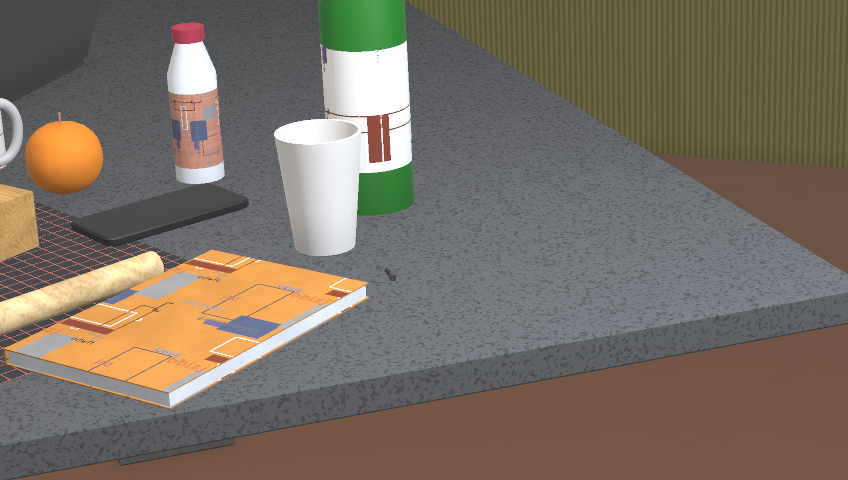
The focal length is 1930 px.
Subtracting the depth of the book at (186, 327) from that of the phone at (159, 214) gives 0.27 meters.
As far as I can tell, the bottle at (194, 108) is 1.81 meters from the camera.
The camera is separated from the cup at (321, 183) by 1.60 meters.
